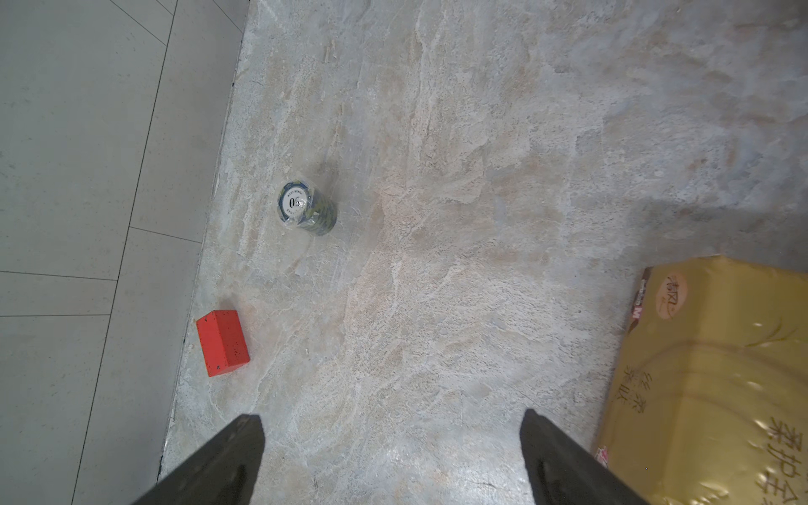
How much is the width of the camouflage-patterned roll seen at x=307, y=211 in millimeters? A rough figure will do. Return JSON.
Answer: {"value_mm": 36}
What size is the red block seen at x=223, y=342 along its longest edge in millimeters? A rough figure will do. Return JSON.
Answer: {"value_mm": 59}
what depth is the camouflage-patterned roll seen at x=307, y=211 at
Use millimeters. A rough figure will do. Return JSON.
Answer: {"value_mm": 248}
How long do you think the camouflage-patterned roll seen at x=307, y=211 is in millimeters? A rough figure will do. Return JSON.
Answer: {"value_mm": 55}
